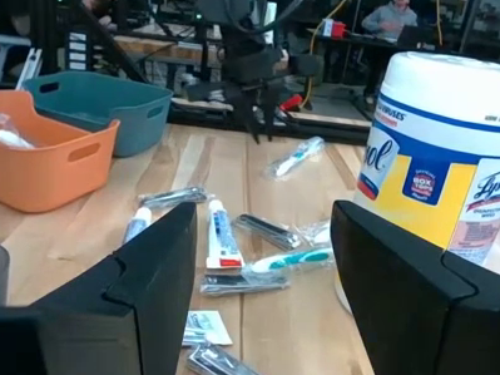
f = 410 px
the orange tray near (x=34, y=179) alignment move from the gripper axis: Left: 21 cm and down: 10 cm
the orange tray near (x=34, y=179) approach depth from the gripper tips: 27 cm
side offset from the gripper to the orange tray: Left: 21 cm
